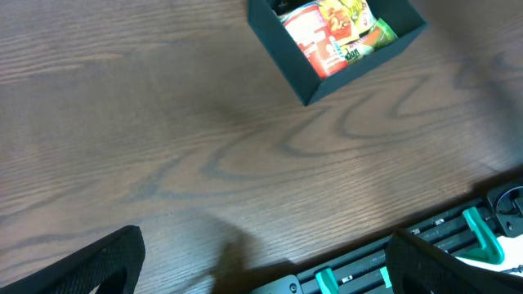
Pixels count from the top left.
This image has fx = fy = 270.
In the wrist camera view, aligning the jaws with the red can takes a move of 61 mm right and 62 mm up.
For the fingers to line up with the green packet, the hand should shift 192 mm right.
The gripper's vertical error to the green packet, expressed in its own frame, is 45 mm up.
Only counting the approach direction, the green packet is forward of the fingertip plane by 394 mm.
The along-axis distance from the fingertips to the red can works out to 349 mm.
